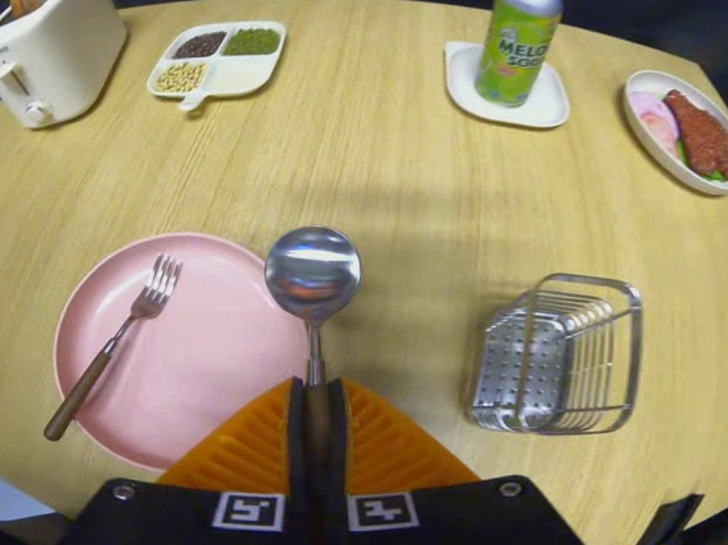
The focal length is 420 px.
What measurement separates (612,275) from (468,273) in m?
0.133

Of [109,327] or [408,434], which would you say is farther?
[109,327]

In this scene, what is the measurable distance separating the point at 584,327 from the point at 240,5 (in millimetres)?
694

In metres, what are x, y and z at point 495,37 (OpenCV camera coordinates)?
(0.132, -0.246, 0.321)

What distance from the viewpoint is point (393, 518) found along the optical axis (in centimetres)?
6.8

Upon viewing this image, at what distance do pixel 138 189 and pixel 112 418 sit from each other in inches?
9.77

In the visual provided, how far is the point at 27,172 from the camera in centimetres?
36.5

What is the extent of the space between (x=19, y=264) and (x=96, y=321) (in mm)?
140

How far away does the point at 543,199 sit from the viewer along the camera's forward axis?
34.9 cm

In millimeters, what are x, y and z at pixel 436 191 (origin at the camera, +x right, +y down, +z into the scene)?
(65, -79, 356)

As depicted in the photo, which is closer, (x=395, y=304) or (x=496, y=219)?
(x=395, y=304)

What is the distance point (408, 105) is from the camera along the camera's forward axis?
1.320ft

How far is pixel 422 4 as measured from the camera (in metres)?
0.507

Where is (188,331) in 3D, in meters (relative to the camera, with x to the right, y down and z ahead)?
(-0.133, 0.056, 0.300)

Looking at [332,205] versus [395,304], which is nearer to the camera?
[395,304]

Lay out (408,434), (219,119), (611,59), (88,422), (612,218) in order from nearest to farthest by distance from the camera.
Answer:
(408,434), (88,422), (612,218), (219,119), (611,59)

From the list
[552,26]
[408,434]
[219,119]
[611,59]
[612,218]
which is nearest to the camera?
[408,434]

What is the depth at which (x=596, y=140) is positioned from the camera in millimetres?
378

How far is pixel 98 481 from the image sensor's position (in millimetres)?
242

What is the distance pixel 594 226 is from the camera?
1.105 ft

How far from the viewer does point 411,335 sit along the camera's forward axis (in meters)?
0.305

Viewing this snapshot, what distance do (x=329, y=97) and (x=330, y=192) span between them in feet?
0.477

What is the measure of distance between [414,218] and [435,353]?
129mm
